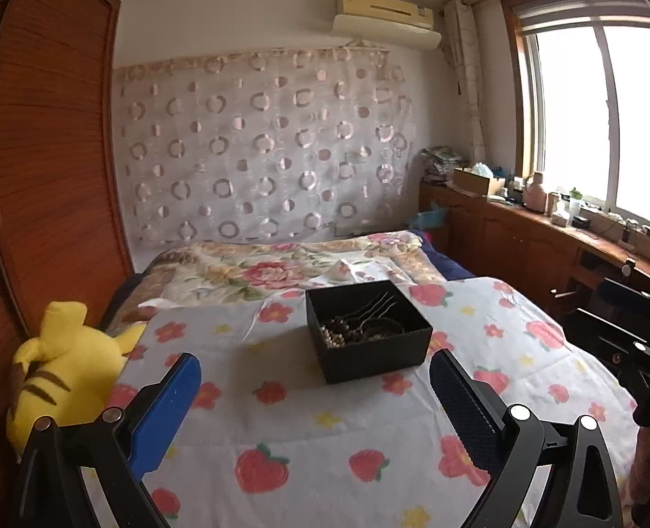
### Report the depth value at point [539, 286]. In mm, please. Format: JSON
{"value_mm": 1209}

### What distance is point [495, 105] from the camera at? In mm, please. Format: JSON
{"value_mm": 1673}

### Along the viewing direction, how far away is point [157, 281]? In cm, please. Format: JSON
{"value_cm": 103.5}

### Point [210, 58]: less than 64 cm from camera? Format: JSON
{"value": false}

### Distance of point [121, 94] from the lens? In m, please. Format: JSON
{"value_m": 1.463}

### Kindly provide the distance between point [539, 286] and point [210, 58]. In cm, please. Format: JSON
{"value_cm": 257.3}

